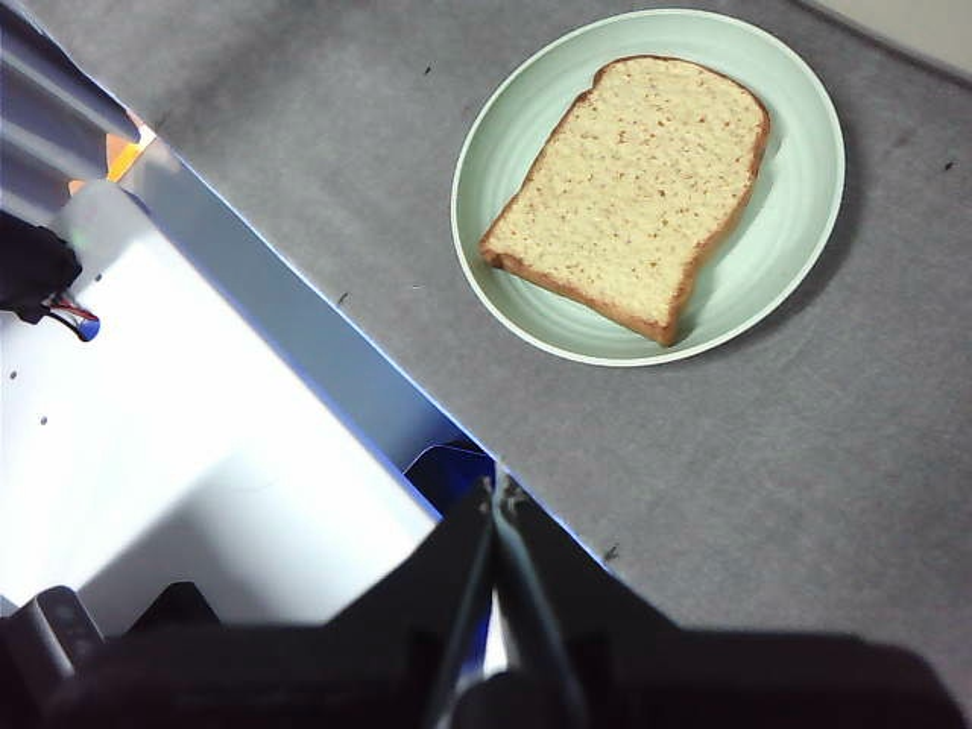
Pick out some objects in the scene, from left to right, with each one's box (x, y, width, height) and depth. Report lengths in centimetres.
light green plate: [451, 9, 393, 357]; 34.5 cm
bread slice: [480, 56, 290, 290]; 35.9 cm

